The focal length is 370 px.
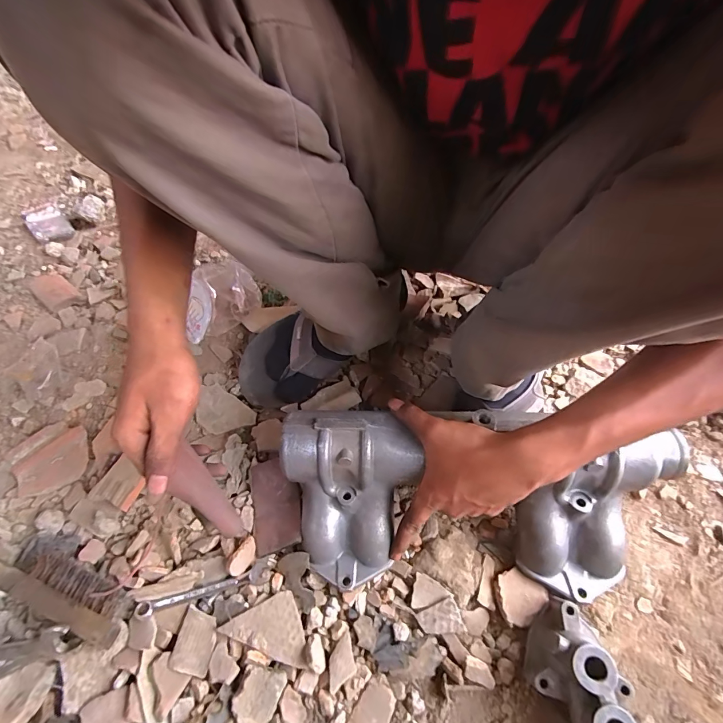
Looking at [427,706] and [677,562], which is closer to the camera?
[427,706]

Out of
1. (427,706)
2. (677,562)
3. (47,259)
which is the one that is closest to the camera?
(427,706)

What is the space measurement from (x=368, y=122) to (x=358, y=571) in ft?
1.250

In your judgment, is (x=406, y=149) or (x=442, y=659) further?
(x=442, y=659)

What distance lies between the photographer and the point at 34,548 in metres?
0.356

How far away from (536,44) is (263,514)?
425 mm

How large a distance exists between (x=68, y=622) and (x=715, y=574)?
24.20 inches

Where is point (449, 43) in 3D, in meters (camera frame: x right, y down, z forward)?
(0.041, -0.152, 0.193)

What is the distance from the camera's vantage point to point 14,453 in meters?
0.418

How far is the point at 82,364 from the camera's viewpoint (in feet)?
1.652

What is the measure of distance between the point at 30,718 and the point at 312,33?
0.538 m

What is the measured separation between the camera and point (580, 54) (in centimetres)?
19.3

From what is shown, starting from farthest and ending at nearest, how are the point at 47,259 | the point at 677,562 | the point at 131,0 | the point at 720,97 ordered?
the point at 47,259 > the point at 677,562 > the point at 720,97 > the point at 131,0

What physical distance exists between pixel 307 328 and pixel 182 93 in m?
0.348

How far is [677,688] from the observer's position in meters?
0.325

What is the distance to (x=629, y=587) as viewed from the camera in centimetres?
37.2

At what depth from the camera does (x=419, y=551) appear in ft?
1.266

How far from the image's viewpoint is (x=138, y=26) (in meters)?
0.134

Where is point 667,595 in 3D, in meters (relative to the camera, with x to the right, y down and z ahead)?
(0.294, 0.229, 0.370)

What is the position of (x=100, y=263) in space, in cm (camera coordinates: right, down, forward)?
(-46.8, -17.1, 64.3)

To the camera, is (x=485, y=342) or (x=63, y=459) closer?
(x=485, y=342)

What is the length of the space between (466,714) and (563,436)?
0.258 metres

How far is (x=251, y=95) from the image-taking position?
168 mm
